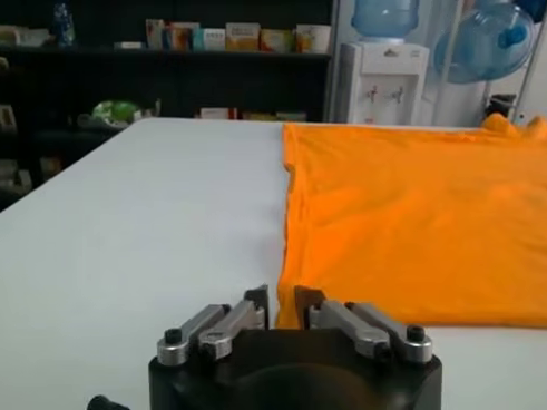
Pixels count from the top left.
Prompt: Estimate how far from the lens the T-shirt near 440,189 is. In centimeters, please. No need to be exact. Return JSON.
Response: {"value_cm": 39}

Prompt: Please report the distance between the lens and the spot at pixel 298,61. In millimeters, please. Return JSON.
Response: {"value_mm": 1751}

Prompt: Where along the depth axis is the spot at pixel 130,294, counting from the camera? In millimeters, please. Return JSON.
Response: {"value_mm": 234}

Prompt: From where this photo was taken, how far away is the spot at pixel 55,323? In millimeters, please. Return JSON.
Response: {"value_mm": 209}

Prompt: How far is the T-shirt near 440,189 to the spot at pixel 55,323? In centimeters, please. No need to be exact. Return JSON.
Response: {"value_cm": 37}

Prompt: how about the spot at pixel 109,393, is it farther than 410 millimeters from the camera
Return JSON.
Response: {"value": false}

